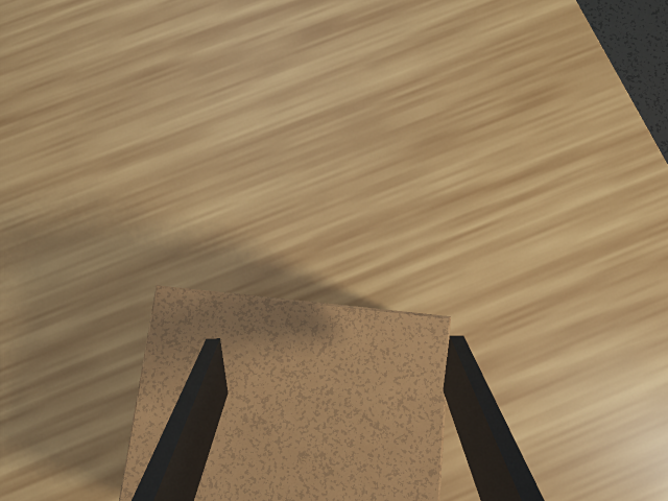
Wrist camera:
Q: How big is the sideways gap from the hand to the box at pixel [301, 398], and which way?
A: left 1.1 cm
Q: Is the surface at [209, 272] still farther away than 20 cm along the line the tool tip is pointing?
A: no
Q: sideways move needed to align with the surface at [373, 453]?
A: right 1.2 cm
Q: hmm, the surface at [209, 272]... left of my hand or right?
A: left
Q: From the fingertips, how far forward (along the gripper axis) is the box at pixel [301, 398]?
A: about 1.8 cm
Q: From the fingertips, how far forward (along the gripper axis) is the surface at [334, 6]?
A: about 20.4 cm
